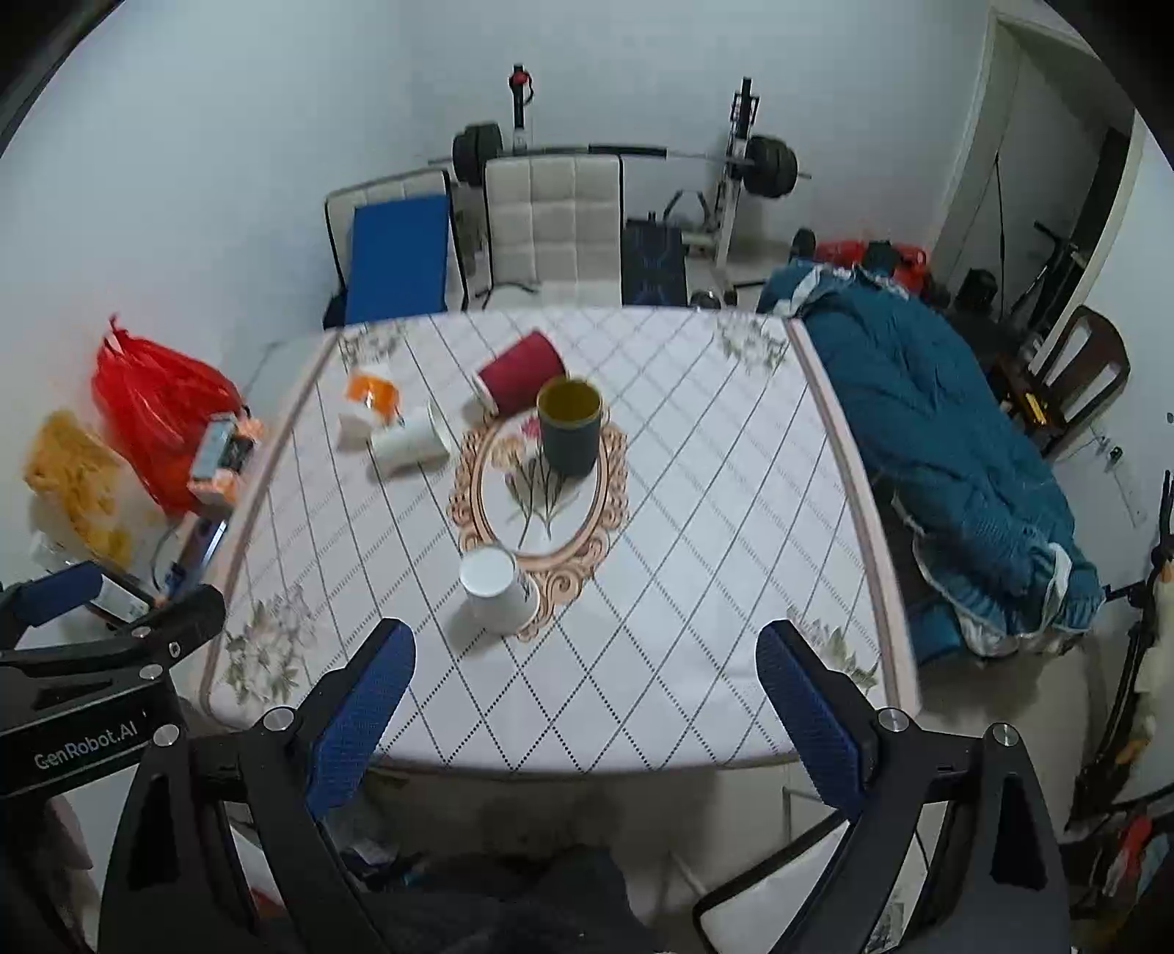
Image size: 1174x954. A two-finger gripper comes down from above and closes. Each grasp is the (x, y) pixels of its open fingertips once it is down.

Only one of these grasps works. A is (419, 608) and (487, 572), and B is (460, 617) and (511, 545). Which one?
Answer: B

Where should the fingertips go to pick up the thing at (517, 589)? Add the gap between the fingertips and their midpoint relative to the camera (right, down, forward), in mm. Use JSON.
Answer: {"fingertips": [[461, 605], [533, 571]], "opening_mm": 76, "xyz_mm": [-80, 85, 415]}

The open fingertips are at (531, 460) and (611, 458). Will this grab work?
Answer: No

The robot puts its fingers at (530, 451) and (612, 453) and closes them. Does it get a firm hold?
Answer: No

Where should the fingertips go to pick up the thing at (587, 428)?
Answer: [[531, 420], [610, 418]]

